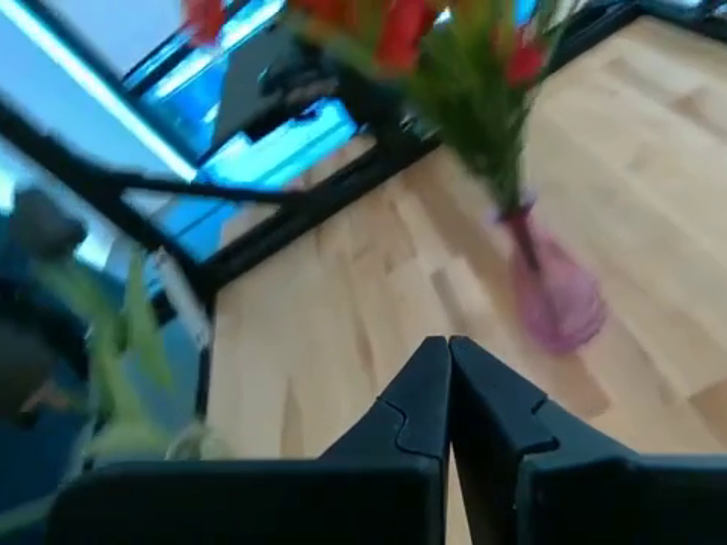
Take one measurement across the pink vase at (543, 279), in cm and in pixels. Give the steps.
True size ≈ 5.5 cm
Edges: (517, 303), (570, 256)
Size in the image = √((570 − 517)² + (303 − 256)²) = 71 px
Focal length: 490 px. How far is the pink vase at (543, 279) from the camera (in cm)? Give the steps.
Depth = focal length × true size ÷ size in the image = 490 × 5.5 ÷ 71 = 38.0 cm
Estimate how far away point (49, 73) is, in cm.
266.8
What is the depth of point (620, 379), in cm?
37.2
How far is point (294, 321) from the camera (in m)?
0.614
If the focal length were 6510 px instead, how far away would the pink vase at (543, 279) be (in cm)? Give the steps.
Depth = focal length × true size ÷ size in the image = 6510 × 5.5 ÷ 71 = 504.3 cm
